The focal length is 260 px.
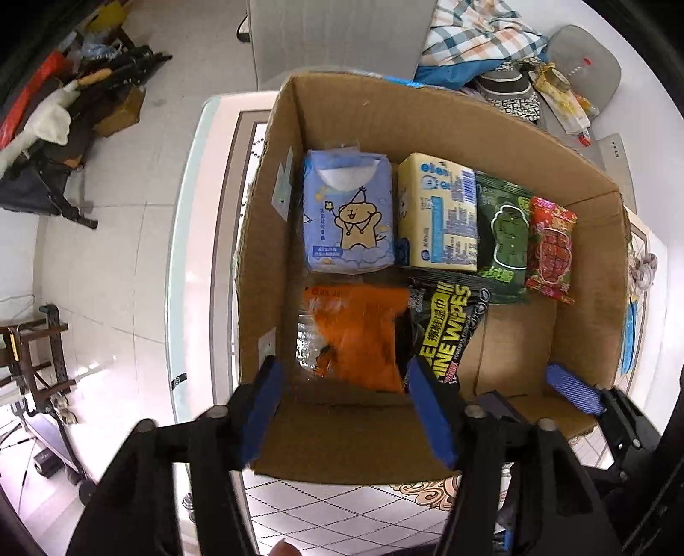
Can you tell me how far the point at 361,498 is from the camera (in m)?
0.24

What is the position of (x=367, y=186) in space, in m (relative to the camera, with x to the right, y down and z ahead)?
(0.018, -0.079, 0.186)

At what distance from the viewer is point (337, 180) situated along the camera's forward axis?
184mm

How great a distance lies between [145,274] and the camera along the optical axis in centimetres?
86.2

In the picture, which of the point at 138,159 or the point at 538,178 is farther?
the point at 138,159

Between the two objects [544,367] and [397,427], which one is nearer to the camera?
[397,427]

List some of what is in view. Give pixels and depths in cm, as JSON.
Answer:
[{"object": "brown cardboard box", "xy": [411, 124], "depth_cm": 15.6}, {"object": "blue tissue pack", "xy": [347, 218], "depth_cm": 18.7}, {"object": "crumpled orange foil packet", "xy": [357, 334], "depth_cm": 17.5}]

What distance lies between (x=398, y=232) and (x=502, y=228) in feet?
0.29

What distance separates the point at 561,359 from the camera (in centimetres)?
21.8

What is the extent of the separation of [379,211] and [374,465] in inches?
6.95

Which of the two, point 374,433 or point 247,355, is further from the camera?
point 374,433

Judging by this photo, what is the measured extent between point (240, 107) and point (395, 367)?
287 millimetres

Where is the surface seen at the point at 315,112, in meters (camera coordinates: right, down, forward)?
(-0.020, -0.124, 0.151)

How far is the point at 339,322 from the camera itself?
0.18 metres

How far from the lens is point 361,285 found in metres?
0.18

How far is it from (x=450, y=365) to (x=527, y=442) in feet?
0.46

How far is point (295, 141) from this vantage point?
6.58 inches

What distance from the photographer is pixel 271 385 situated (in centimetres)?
10.0
